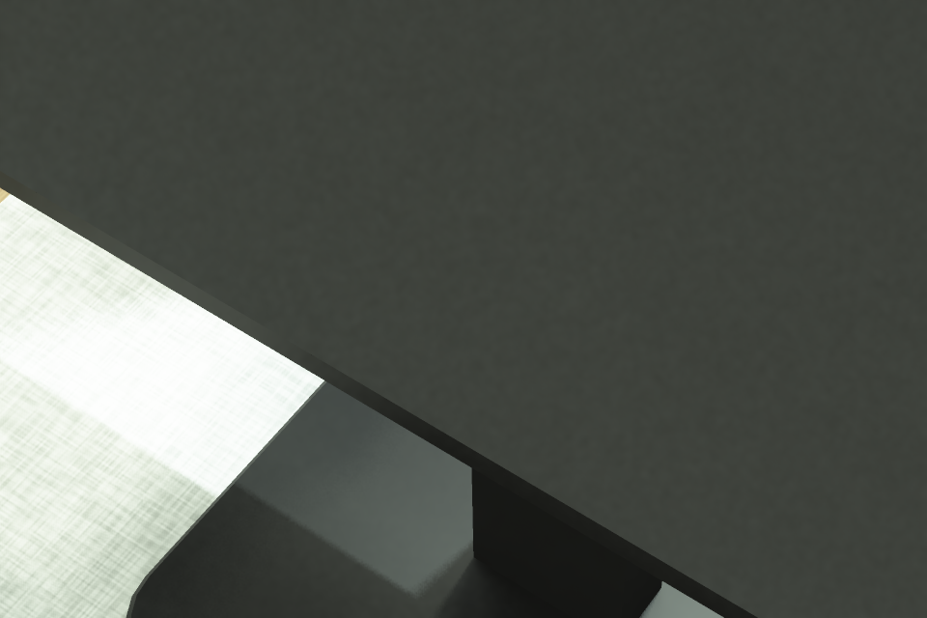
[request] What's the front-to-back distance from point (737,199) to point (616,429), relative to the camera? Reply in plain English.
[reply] By about 3.7 inches.
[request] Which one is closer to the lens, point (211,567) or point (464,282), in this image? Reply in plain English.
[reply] Point (464,282) is the nearer one.
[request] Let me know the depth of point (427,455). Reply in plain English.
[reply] It's 26.6 inches away.
